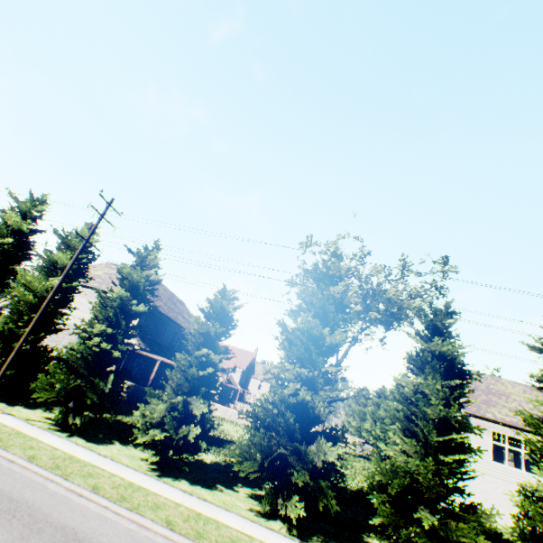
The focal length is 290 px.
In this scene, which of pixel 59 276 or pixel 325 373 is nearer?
pixel 325 373

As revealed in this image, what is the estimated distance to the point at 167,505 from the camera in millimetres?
9251

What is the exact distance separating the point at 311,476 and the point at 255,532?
2998 millimetres

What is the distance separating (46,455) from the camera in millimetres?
9974

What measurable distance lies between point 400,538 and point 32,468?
1289cm

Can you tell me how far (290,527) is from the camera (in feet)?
34.1

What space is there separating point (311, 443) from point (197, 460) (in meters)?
7.01

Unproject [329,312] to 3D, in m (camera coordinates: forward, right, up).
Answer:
(13.60, 2.75, -2.00)

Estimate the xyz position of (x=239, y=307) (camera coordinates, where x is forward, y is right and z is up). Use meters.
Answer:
(16.06, -1.79, -2.06)

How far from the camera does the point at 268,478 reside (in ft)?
39.8

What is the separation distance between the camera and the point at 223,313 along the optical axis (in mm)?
15141

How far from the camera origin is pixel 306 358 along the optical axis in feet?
43.0

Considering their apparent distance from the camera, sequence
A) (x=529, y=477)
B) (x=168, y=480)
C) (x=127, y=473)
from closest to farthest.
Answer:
(x=127, y=473) < (x=168, y=480) < (x=529, y=477)

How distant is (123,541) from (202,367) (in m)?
7.46

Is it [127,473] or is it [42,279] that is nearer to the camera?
[127,473]

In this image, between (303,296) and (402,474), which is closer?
(402,474)

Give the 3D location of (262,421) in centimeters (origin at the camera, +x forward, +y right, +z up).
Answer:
(1370, -41, -729)

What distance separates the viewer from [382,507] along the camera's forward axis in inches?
415

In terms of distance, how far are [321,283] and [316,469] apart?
7.79 m

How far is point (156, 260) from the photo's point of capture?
17.5 meters

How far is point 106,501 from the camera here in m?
8.31

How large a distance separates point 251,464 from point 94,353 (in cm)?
954

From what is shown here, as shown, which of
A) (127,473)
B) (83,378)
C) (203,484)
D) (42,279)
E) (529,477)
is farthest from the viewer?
(529,477)
